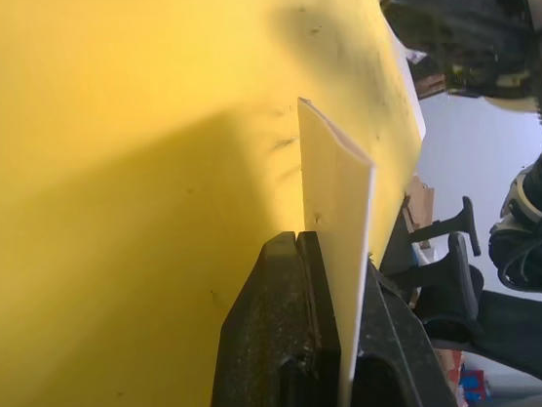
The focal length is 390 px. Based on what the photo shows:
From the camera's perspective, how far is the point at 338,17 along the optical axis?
0.254 m

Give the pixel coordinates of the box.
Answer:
[338,205]

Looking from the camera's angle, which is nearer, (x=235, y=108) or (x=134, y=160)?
(x=134, y=160)

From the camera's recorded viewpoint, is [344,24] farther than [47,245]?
Yes

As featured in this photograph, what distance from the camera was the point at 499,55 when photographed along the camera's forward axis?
0.161 meters

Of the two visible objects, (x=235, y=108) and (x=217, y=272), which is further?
(x=235, y=108)

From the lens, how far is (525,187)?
303 millimetres

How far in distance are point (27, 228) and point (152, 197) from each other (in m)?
0.027

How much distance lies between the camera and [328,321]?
6.3 centimetres

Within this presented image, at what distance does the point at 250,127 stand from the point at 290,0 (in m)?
0.098

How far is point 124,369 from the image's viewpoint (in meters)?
0.073

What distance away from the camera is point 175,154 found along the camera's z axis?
9.6 centimetres

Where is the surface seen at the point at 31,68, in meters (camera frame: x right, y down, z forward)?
(-0.044, -0.025, 0.071)

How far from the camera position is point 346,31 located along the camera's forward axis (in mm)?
263

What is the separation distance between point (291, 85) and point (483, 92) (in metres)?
0.103

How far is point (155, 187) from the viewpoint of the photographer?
0.289 feet

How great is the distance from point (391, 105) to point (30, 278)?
327mm

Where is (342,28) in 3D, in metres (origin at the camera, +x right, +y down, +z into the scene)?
(0.048, -0.116, 0.257)
